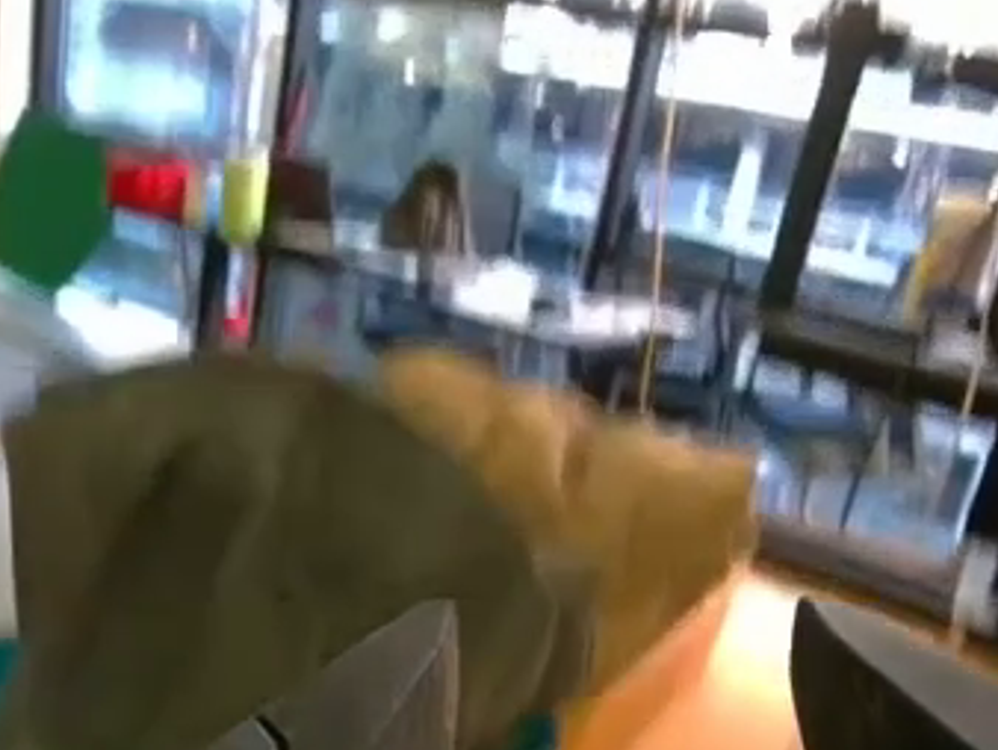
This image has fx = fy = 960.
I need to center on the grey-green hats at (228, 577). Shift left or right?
My answer: left.
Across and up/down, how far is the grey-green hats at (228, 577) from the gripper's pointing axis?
You'd move 0.090 m to the left and 0.060 m down.
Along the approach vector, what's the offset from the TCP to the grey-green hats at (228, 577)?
0.143 m.
